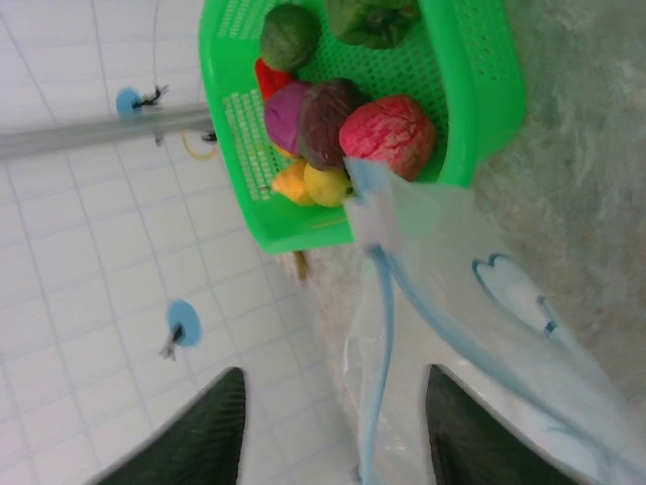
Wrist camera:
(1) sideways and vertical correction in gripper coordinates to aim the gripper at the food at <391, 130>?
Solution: 40 millimeters right; 23 millimeters up
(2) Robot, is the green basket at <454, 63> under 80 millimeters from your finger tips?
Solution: nope
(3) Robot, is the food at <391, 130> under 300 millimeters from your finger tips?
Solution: yep
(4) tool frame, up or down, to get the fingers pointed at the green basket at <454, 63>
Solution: up
